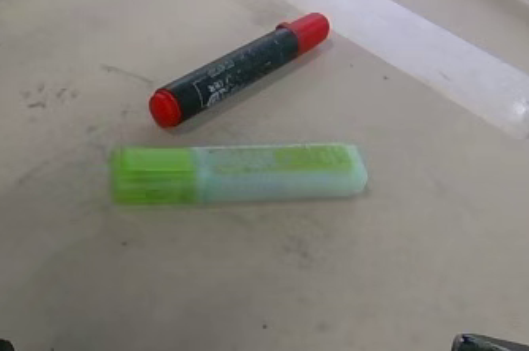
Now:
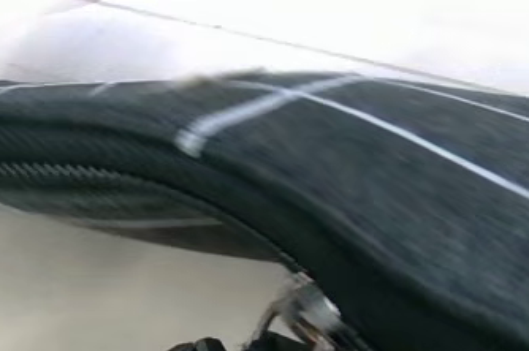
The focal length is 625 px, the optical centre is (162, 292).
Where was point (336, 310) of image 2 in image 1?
moved
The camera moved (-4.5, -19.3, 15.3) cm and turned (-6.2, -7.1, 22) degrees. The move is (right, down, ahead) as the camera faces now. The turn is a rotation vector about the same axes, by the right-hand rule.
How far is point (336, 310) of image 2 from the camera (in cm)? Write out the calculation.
Match in image 1: it moved, so can't triangulate
Estimated depth ≈ 6.8 cm
